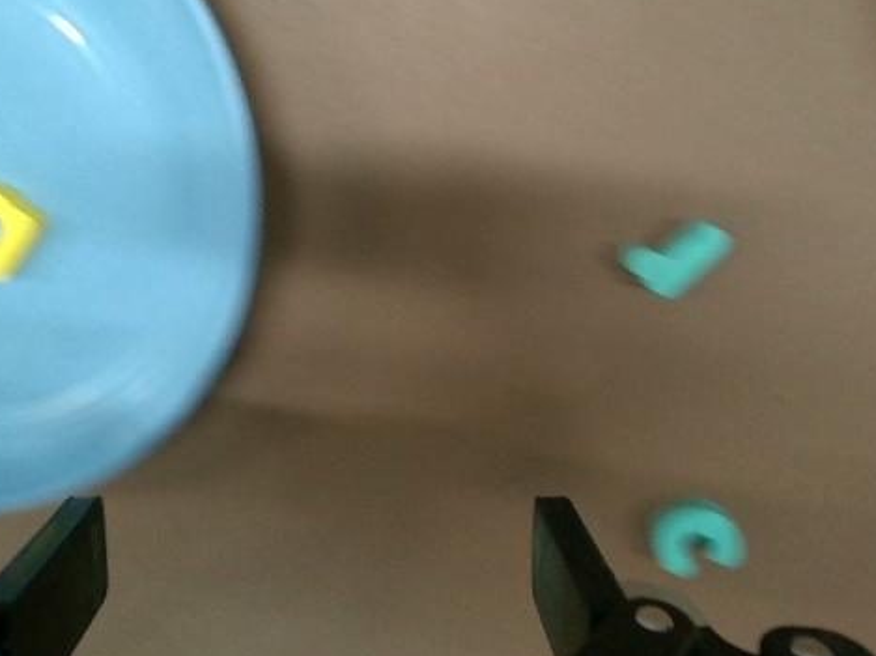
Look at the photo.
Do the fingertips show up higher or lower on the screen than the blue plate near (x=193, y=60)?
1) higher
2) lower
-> 2
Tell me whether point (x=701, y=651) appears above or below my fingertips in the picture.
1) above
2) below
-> 2
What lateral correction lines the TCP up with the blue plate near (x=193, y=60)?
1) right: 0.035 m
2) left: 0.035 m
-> 2
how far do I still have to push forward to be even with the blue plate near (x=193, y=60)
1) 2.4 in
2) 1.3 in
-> 2
